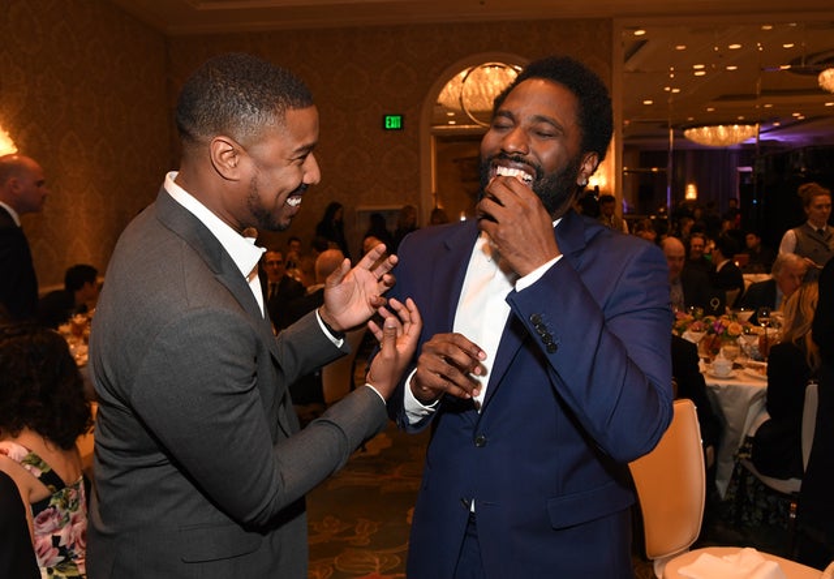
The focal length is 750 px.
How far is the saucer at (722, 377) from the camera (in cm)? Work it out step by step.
Endpoints: (706, 375), (735, 375)
Actual span ≈ 15.8 cm
Span in the image = 735 - 706 = 29 px
Distance from the camera = focal length · actual span / span in the image = 750 · 15.8 / 29 = 408.6 cm
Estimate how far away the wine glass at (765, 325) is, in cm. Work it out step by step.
Endpoints: (764, 308), (763, 359)
Actual span ≈ 31.1 cm
Span in the image = √((764 - 763)² + (359 - 308)²) = 51 px
Distance from the camera = focal length · actual span / span in the image = 750 · 31.1 / 51 = 457.4 cm
